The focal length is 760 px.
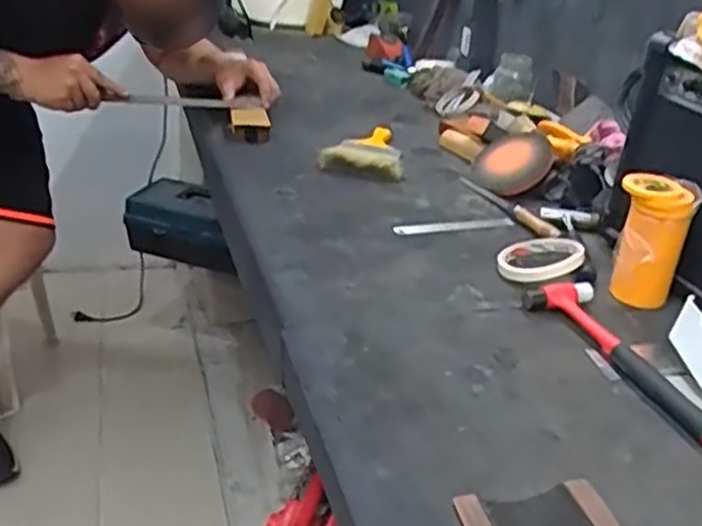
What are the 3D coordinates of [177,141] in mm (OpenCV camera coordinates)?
(-387, -271, 1729)

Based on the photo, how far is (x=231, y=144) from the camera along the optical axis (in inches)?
43.65

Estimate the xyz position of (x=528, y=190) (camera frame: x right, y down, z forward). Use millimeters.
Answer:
(242, -99, 1029)

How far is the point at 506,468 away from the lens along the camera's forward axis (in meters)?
0.57

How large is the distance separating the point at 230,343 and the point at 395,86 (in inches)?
32.40

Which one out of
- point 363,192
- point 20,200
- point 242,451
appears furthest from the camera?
point 242,451

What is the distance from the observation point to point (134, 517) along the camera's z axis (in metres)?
1.56

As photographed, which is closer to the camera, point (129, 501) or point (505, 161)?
point (505, 161)

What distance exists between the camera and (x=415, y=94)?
1396mm

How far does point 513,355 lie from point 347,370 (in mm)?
158

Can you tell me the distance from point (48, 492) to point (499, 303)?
1.18 m

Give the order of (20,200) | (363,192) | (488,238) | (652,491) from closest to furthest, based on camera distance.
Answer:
(652,491) < (488,238) < (363,192) < (20,200)

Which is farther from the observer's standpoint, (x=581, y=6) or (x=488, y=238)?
(x=581, y=6)

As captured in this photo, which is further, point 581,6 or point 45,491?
point 45,491

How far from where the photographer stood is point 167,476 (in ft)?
5.53

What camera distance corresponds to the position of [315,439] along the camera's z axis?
1.942 ft

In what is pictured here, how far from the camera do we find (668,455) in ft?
1.95

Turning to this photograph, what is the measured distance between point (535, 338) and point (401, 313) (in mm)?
133

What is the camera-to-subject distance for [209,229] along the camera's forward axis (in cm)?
171.2

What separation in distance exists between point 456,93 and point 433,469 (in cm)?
92.9

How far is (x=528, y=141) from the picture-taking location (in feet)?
3.52

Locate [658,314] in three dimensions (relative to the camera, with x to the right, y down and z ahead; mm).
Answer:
(330, 55, 803)

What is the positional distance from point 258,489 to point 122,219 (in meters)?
0.84
